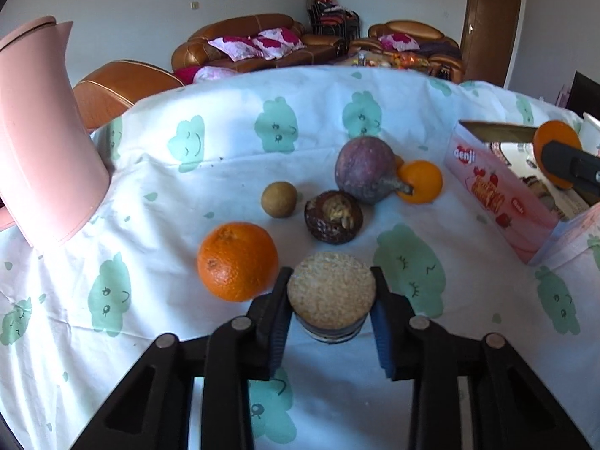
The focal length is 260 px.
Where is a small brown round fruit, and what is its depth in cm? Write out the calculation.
Pixel: (279, 199)
Endpoints: (260, 199), (297, 199)
Size in the image = 297 - 260 = 37 px
Actual size ~ 2.6 cm
Distance = focal length * actual size / size in the image = 260 * 2.6 / 37 = 18.3 cm
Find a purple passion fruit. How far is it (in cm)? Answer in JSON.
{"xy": [366, 169], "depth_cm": 17.0}
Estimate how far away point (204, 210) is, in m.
0.19
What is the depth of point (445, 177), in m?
0.23
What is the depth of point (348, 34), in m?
3.25
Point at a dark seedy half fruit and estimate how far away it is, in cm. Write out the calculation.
Pixel: (333, 217)
Endpoints: (308, 229), (359, 206)
Size in the image = sqrt((359 - 308)**2 + (229 - 206)**2) = 56 px
Actual size ~ 3.8 cm
Distance = focal length * actual size / size in the image = 260 * 3.8 / 56 = 17.6 cm
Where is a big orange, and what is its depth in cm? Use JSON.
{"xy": [237, 261], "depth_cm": 12.4}
